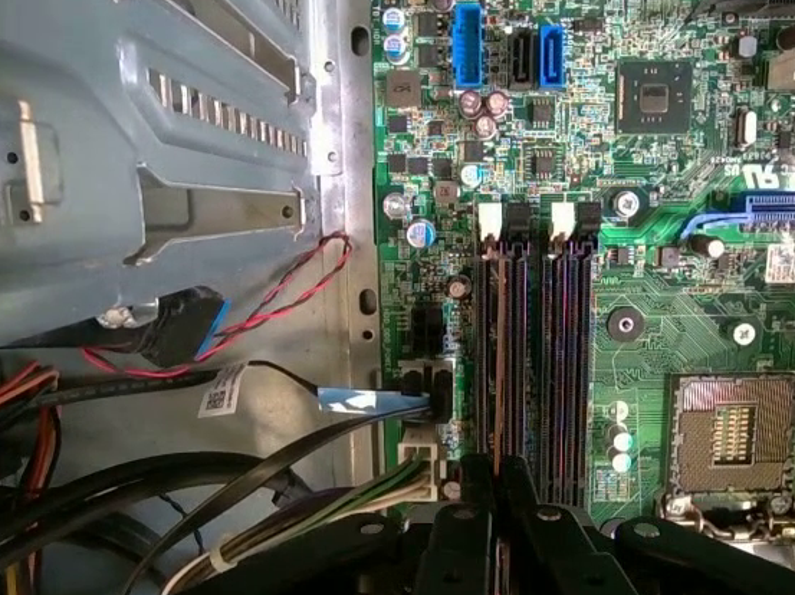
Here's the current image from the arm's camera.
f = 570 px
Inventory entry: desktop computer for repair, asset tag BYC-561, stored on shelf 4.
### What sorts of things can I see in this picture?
There is a circuit board with memory slots and a CPU socket, a metal case, several cables, and black gripper fingers.

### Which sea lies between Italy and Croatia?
The Adriatic Sea lies between Italy and Croatia.

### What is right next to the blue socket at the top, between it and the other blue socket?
A black socket sits between the two blue ones.

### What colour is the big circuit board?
Green

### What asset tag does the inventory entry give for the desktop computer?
The asset tag is BYC-561.

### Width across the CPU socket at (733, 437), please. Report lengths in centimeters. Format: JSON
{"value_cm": 4}

